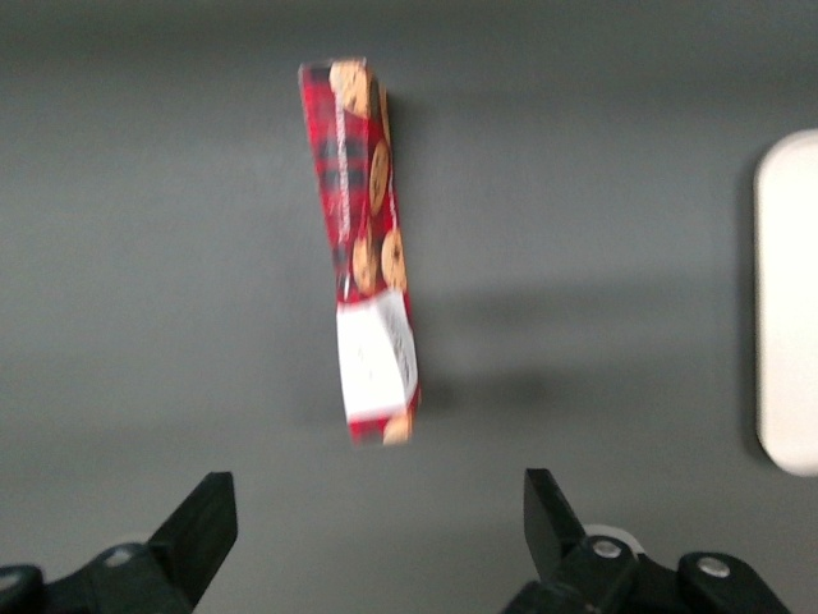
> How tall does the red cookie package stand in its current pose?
9.0 centimeters
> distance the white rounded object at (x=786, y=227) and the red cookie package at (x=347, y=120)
34.6 centimeters
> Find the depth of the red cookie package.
29.2 centimeters
